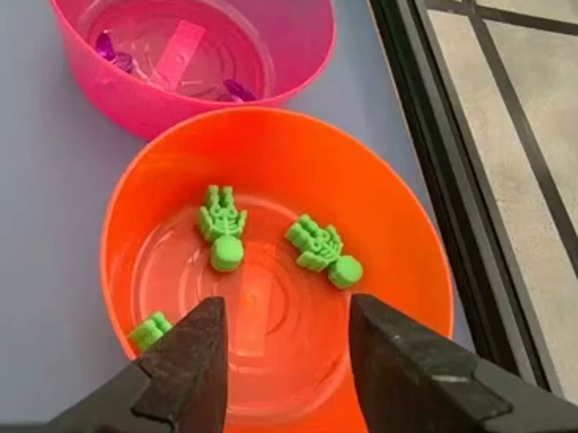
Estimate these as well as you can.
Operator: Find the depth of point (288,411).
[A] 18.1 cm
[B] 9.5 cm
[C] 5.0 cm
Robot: [A] 18.1 cm
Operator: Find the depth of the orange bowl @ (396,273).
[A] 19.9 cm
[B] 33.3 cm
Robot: [A] 19.9 cm
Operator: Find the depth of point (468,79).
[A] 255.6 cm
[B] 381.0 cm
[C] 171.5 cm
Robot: [C] 171.5 cm
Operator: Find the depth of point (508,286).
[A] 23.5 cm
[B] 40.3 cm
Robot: [A] 23.5 cm
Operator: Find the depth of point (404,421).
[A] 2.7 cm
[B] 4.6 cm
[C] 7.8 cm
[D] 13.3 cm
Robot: [C] 7.8 cm
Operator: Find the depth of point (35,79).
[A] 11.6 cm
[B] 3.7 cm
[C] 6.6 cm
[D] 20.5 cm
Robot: [D] 20.5 cm
